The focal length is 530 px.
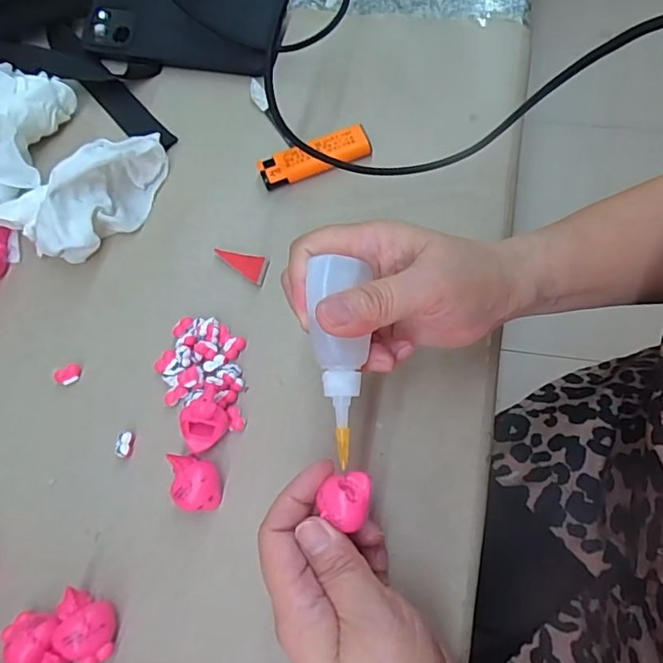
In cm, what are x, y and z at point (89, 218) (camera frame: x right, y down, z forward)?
(-15.6, -7.6, 36.6)

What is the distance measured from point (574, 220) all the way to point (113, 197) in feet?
1.014

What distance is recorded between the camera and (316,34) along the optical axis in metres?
0.405

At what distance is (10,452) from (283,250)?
0.201m

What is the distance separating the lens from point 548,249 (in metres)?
0.268

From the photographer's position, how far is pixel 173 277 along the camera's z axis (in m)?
0.369

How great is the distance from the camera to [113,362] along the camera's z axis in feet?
1.155

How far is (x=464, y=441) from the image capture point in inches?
11.65

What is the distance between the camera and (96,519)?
320 mm

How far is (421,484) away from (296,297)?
12.7 centimetres

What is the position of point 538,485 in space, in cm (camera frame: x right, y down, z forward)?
(14.7, 10.8, 36.4)

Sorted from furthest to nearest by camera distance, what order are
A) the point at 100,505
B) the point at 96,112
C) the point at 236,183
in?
the point at 96,112, the point at 236,183, the point at 100,505

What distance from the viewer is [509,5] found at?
416mm

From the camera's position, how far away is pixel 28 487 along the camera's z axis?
0.335m

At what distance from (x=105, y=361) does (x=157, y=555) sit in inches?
4.80

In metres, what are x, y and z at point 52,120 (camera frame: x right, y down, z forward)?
(-0.210, -0.162, 0.426)

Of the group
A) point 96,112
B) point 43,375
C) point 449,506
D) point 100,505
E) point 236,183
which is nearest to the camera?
point 449,506

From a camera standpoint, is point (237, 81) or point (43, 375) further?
point (237, 81)

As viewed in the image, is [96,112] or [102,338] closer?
[102,338]

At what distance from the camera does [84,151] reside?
365 millimetres

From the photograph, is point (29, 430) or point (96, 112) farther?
point (96, 112)

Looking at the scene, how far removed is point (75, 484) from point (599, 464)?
33.7cm

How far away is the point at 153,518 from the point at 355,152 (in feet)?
0.868
